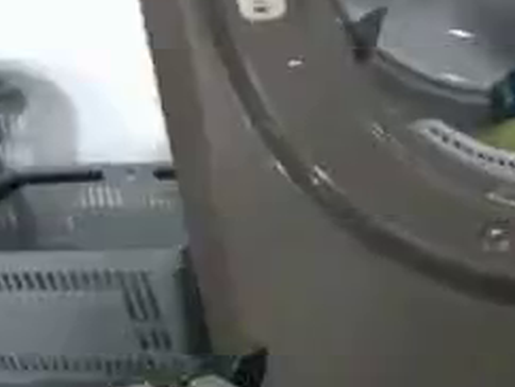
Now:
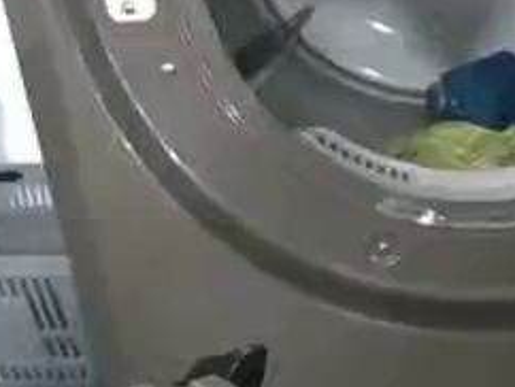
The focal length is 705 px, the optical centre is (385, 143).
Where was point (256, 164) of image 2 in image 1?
[376, 155]
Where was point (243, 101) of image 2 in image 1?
[367, 94]
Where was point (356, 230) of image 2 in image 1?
[470, 218]
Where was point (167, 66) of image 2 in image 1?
[294, 63]
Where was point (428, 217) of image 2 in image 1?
out of view
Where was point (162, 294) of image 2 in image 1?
[283, 280]
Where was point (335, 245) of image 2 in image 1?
[450, 232]
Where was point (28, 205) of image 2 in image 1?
[107, 204]
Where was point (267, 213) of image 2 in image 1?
[386, 202]
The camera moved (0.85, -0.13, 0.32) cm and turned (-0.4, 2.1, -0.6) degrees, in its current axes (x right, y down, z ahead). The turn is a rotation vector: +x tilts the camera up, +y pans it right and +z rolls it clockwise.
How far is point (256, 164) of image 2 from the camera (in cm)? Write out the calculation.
Same point in image 1: (376, 155)
Lens distortion: small
Without the rotation = (376, 155) rotated by (0.4, -2.1, 0.6) degrees = (350, 150)
Disparity in x = 350 - 256 = 94 px
Pixels from centre = 350 - 385 = -35 px
Depth = (focal length * move right - pixels from centre * move ahead) / disparity = (705 * 0.85 - (-35) * 0.32) / 94 = (599.25 - (-11.2)) / 94 = 610.45 / 94 = 6.5 cm
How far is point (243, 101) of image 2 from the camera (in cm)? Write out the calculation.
Same point in image 1: (367, 94)
Lens distortion: small
Without the rotation = (367, 94) rotated by (0.4, -2.1, 0.6) degrees = (342, 89)
Disparity in x = 342 - 243 = 99 px
Pixels from centre = 342 - 385 = -43 px
Depth = (focal length * move right - pixels from centre * move ahead) / disparity = (705 * 0.85 - (-43) * 0.32) / 99 = (599.25 - (-13.76)) / 99 = 613.01 / 99 = 6.2 cm
